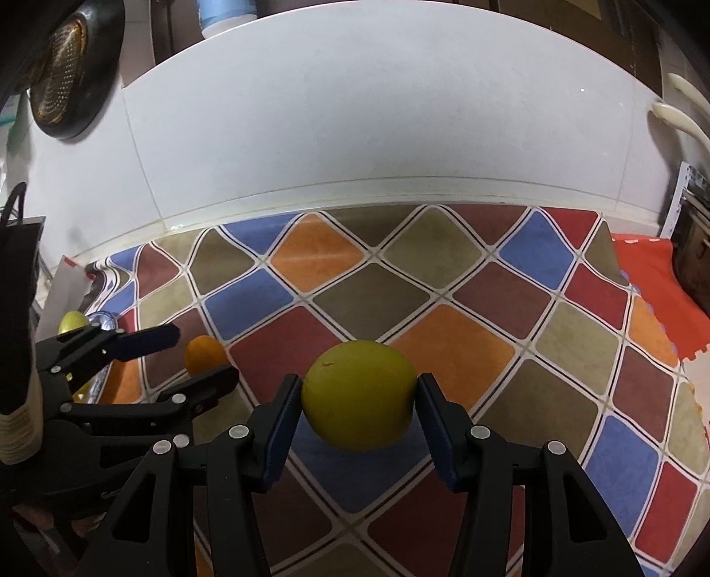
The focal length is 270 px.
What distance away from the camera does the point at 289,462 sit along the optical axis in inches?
4.97

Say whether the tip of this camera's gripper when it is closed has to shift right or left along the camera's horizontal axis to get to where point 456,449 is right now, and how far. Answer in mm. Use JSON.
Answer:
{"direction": "right", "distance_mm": 28}

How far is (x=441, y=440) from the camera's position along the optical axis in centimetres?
7.6

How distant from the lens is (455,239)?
23.0cm

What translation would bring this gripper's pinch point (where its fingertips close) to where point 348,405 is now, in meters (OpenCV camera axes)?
(-0.005, -0.001, -0.035)

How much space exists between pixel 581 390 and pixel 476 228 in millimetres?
164

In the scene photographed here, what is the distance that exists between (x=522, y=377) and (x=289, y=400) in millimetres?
138

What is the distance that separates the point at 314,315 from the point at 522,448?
0.545 feet

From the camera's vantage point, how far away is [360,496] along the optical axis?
0.11m

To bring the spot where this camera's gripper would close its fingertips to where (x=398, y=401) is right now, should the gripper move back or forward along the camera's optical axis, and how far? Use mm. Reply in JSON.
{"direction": "back", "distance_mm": 33}

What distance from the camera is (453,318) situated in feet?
0.62

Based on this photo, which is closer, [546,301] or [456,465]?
[456,465]

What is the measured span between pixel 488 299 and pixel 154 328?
24.7 centimetres

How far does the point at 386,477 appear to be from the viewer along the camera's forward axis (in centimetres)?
11.7

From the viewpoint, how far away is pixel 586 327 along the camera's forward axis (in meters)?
0.16

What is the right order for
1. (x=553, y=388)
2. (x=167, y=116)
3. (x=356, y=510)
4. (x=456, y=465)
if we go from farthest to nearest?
(x=167, y=116) > (x=553, y=388) > (x=356, y=510) > (x=456, y=465)

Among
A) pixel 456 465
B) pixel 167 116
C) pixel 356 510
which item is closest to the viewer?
pixel 456 465

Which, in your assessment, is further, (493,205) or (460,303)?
(493,205)

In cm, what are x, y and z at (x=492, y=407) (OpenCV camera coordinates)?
(7.7, 5.9, 13.6)

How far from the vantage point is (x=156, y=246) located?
0.26m

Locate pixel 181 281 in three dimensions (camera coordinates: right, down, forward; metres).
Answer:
(-0.201, -0.027, 0.263)

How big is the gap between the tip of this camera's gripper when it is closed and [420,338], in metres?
0.07

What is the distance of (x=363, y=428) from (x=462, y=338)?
0.355ft

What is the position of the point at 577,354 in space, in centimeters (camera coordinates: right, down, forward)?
(15.8, 3.5, 14.9)

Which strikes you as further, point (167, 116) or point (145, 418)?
point (167, 116)

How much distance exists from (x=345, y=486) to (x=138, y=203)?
373 mm

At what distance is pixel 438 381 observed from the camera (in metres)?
0.15
